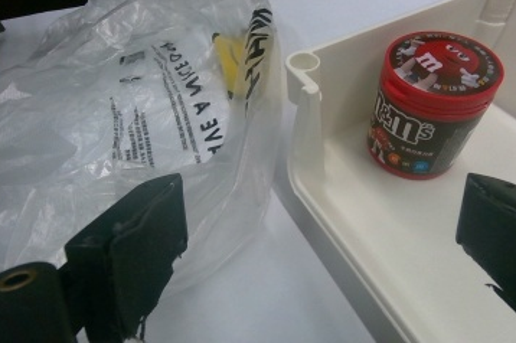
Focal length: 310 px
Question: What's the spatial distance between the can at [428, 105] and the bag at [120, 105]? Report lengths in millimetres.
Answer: Estimated: 241mm.

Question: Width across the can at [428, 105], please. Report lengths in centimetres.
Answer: Around 6.0cm across.

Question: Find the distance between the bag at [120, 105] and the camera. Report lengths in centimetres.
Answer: I'd say 26.4cm.

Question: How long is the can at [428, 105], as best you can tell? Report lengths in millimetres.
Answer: It measures roughly 94mm.

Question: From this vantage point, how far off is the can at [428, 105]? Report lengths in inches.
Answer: The camera is 6.5in from the can at [428, 105].

